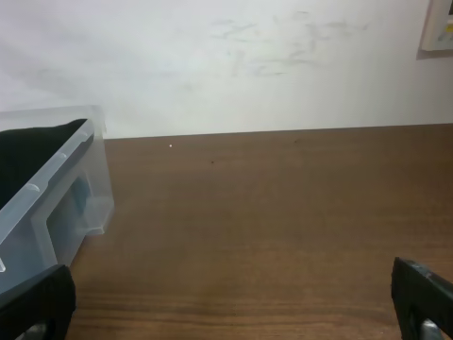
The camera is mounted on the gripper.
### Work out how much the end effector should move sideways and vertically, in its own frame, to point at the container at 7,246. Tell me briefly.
Shift 13.6 centimeters to the left and 5.5 centimeters down.

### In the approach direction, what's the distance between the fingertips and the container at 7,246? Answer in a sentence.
The axial distance from the jaws to the container at 7,246 is 8.4 centimeters.

